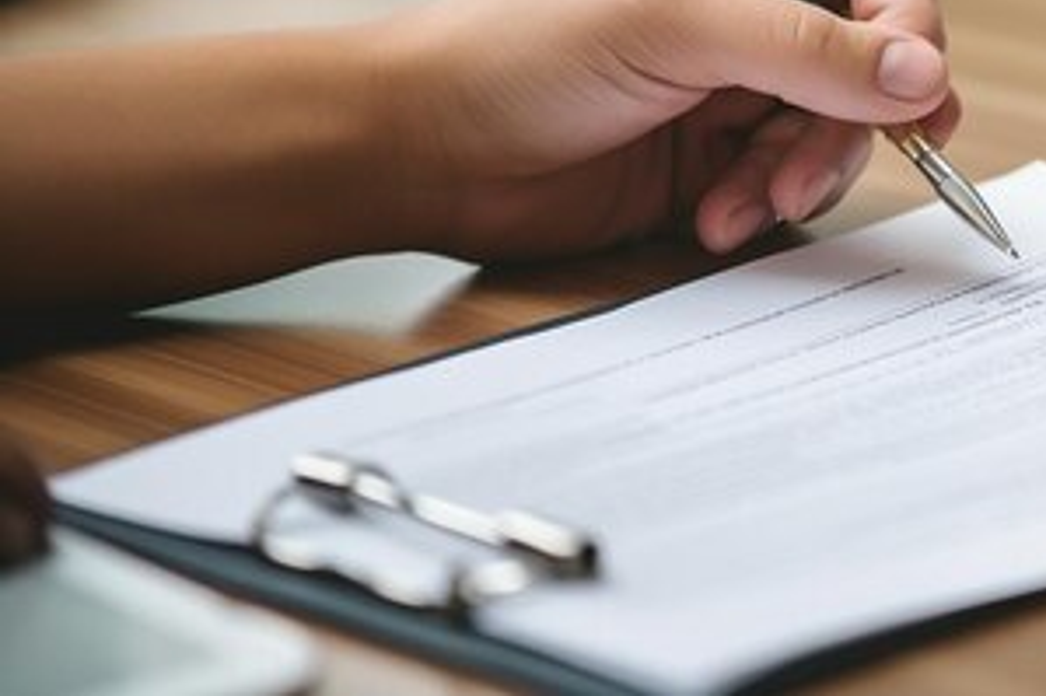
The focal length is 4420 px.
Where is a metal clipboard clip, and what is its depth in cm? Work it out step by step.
Pixel: (383, 494)
Endpoints: (260, 508), (596, 571)
Apparent size = sqrt((596 - 260)^2 + (571 - 508)^2) = 342 px
Real size ≈ 5.5 cm
Depth = focal length * real size / apparent size = 4420 * 5.5 / 342 = 71.1 cm
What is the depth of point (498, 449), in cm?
76.4
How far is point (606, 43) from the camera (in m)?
0.863
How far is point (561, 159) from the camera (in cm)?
87.5
